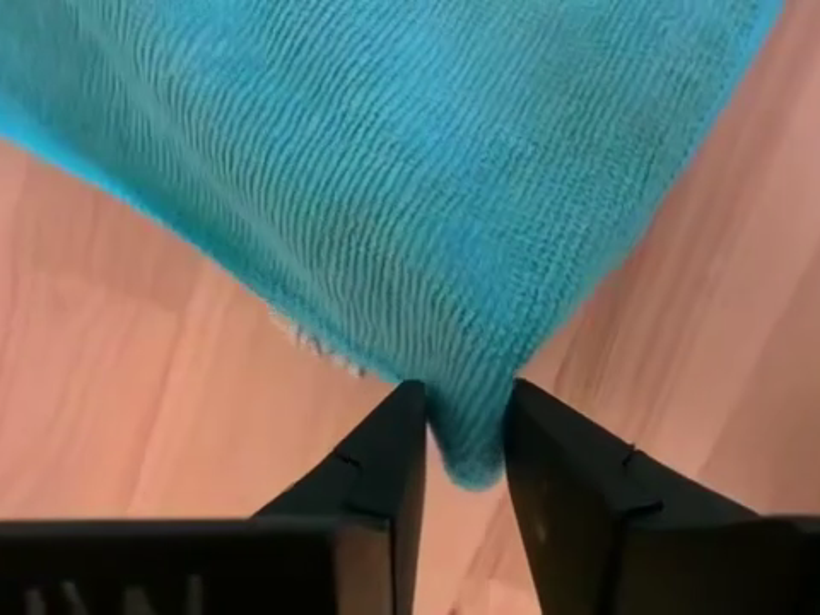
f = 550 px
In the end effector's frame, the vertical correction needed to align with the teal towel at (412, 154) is 5cm up.
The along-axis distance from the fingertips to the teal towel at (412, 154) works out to 3cm.
